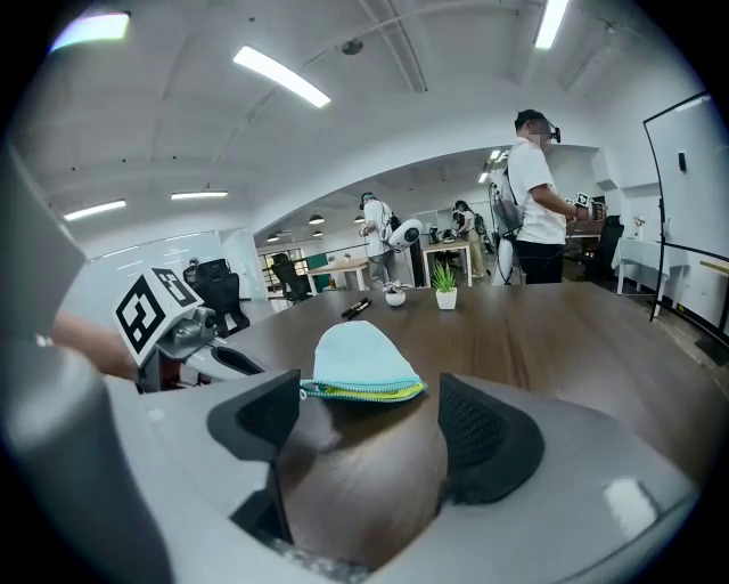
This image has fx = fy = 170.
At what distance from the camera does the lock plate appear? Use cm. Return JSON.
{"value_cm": null}

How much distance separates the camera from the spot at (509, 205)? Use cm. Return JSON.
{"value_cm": 76.4}

